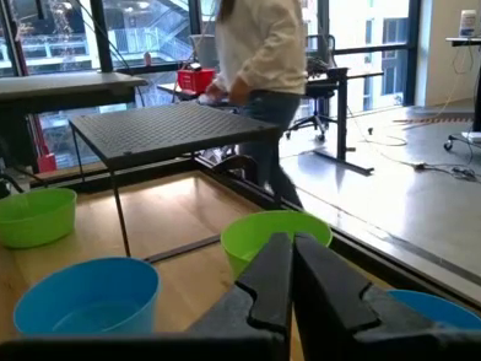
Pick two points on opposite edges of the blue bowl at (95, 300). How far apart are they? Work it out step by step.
True size: about 11.6 cm
Edges: (23, 296), (156, 296)
Size in pixels = 156 - 23 = 133 px
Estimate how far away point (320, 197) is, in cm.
294.9
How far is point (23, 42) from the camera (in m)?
3.067
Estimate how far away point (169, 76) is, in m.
3.609
